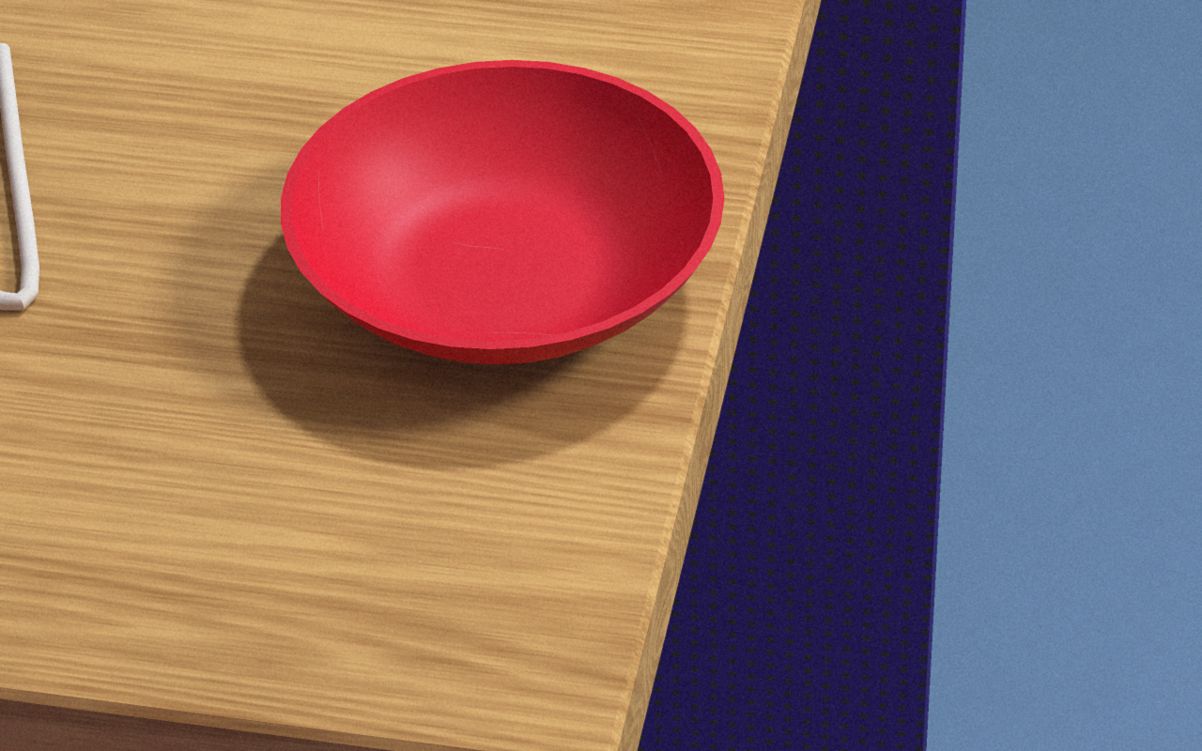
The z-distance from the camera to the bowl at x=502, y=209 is 1.0m.
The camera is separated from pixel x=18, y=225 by 1.0m.
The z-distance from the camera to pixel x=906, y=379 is 1.8m.
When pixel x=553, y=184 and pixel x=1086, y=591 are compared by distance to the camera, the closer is pixel x=553, y=184.
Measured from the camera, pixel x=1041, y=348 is 2.2m away.
